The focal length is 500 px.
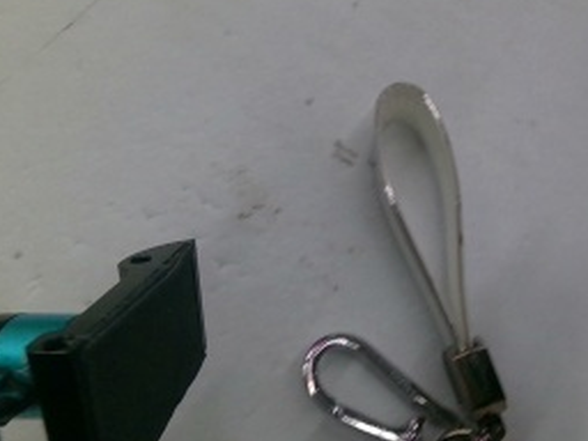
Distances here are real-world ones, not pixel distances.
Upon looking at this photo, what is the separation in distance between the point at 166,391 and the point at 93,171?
0.293 feet

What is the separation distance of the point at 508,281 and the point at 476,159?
0.04 metres

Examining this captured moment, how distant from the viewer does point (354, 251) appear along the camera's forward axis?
0.456 feet

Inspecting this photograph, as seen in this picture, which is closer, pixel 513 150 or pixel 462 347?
pixel 462 347

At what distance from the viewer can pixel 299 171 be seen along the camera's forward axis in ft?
0.49

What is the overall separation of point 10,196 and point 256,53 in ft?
0.28

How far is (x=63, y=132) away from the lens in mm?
160

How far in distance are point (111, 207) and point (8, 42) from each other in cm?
7.1

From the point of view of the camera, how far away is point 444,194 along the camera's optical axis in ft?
0.47

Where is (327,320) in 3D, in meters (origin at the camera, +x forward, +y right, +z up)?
(0.133, 0.009, -0.027)

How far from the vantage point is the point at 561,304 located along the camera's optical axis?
0.13 meters

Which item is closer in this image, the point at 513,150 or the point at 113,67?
the point at 513,150

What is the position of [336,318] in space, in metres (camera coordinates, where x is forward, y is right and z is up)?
(0.133, 0.012, -0.026)

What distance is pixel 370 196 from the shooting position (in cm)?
14.5

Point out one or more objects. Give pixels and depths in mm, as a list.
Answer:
- silver snap hook (364, 389): 126 mm
- key strap (423, 219): 141 mm

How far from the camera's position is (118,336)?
72 millimetres

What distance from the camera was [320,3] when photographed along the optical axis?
172 millimetres

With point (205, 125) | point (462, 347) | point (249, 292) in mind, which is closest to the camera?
point (462, 347)
